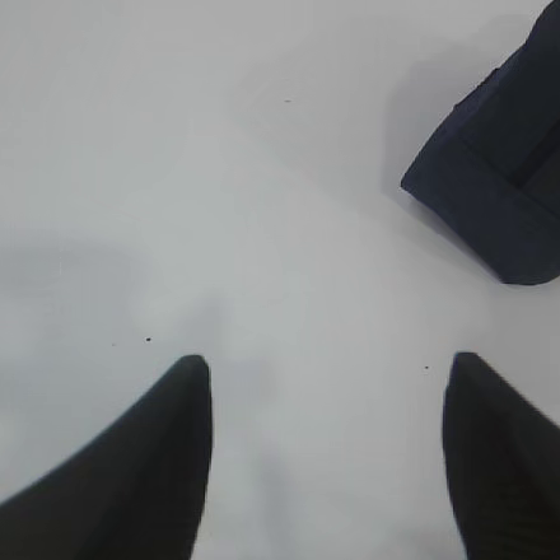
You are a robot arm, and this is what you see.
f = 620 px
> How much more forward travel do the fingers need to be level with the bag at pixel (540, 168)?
25.6 cm
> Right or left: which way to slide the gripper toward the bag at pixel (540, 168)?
Right
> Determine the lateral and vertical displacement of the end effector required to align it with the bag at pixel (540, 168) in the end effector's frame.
12.7 cm right, then 2.4 cm down
